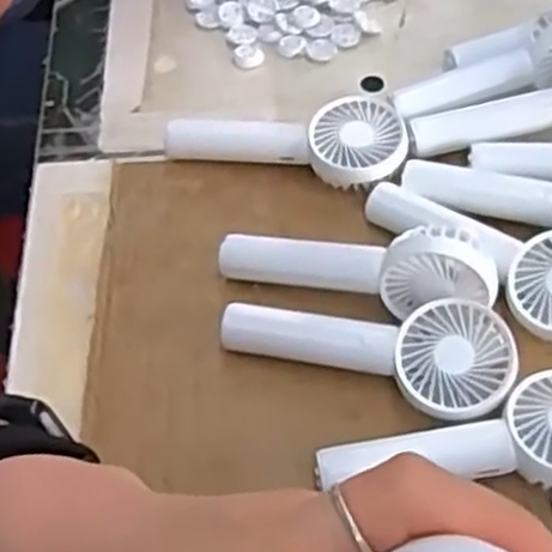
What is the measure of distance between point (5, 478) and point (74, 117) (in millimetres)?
351

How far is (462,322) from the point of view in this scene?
0.432m

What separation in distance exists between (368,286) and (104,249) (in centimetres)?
15.6

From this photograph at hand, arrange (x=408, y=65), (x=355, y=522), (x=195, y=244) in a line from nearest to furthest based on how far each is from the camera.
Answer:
(x=355, y=522) < (x=195, y=244) < (x=408, y=65)

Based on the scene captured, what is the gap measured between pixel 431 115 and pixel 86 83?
0.762 ft

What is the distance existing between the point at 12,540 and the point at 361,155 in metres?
0.321

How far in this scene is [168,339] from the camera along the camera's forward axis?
0.471 metres

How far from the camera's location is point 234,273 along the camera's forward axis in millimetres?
480

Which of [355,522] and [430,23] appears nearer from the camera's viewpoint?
[355,522]

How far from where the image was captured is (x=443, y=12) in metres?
0.618

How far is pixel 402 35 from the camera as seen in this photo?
0.608 m

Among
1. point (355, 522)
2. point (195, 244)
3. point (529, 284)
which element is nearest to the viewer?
point (355, 522)

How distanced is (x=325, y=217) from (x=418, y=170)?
6.0 cm

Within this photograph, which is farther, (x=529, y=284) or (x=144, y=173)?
(x=144, y=173)

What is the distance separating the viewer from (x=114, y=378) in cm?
46.1

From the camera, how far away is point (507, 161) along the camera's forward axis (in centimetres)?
51.0

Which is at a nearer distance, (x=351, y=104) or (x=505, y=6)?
(x=351, y=104)

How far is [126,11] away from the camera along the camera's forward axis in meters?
0.635

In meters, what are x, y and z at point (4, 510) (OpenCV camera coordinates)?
(-0.079, 0.068, 0.256)

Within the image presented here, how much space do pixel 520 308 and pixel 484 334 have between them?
0.116 feet

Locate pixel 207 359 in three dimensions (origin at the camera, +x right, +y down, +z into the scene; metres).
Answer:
(-0.036, 0.044, 0.465)

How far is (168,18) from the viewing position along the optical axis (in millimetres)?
630

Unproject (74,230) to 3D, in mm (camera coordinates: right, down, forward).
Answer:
(-120, -27, 518)
